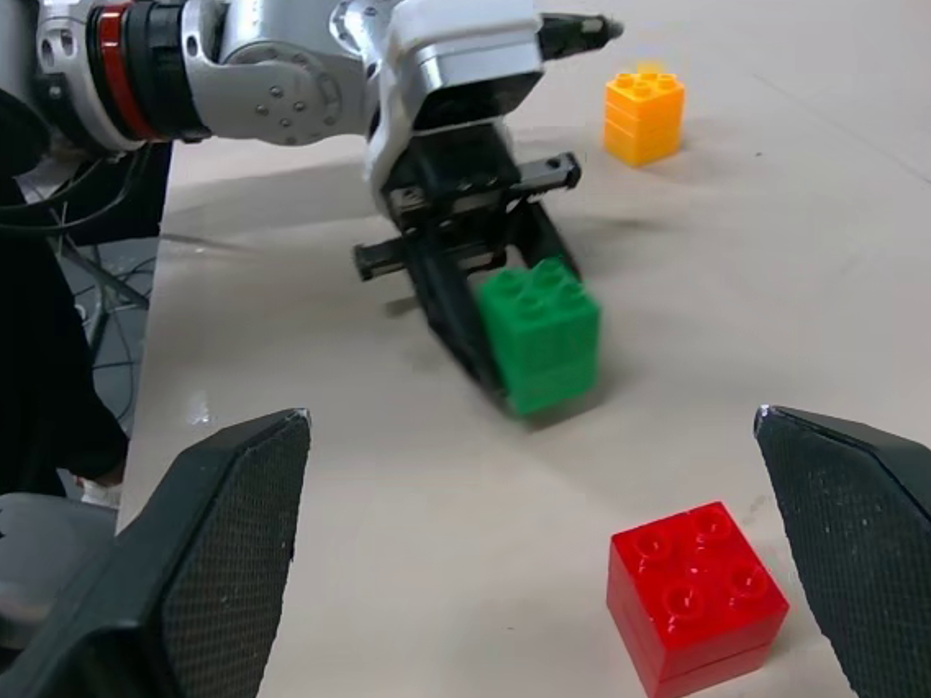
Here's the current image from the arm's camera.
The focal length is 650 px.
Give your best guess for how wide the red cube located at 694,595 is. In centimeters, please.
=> Probably around 4.3 centimeters.
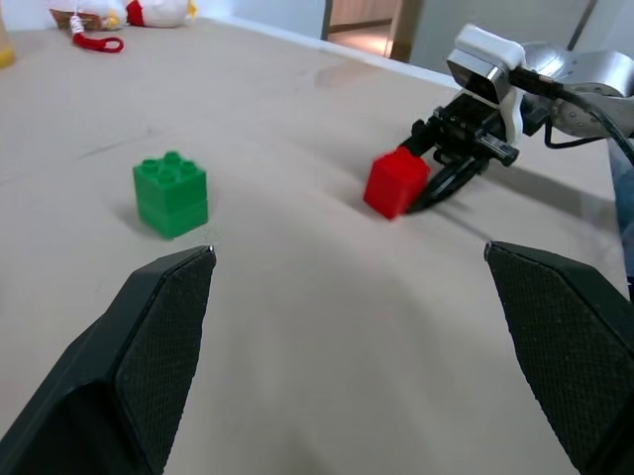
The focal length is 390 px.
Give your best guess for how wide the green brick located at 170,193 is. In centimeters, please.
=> Probably around 4.3 centimeters.
